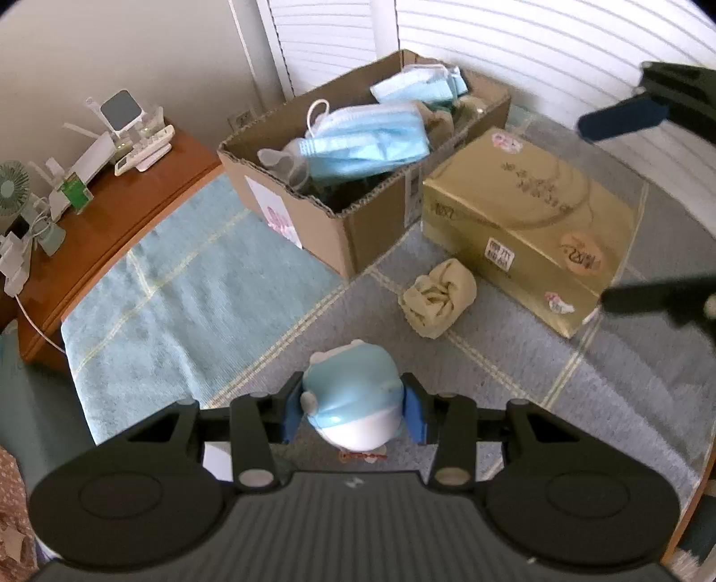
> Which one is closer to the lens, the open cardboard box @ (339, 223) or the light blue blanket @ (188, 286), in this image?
The nearer one is the open cardboard box.
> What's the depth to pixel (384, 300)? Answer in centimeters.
Its depth is about 22.4 cm.
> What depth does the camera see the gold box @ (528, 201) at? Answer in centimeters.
17.3 cm or so.
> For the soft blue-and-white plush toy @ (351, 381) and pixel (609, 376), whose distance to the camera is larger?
I think pixel (609, 376).
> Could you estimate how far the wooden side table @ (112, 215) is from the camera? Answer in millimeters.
425 mm from the camera.
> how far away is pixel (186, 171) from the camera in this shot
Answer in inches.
About 17.4 in from the camera.
